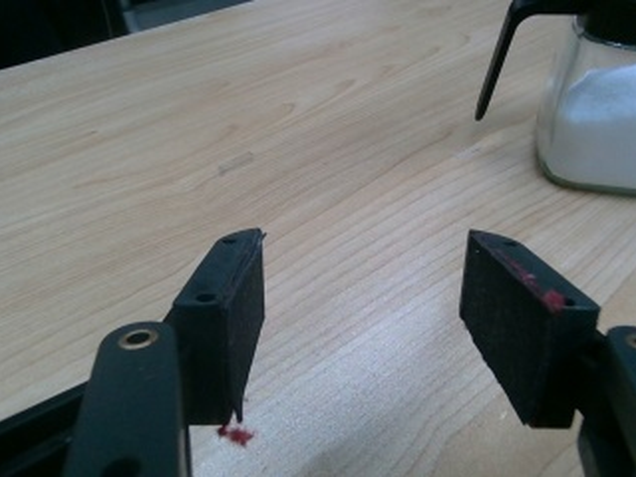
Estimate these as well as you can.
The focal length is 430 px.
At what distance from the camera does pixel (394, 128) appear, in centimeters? ~25.2 centimeters.
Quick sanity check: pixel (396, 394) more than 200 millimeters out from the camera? No.
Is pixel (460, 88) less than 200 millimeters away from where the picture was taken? No.
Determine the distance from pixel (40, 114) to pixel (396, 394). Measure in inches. ~12.3 inches.
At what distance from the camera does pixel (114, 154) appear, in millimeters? ~257 millimeters.
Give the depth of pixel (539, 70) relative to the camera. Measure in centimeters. ~29.0 centimeters.
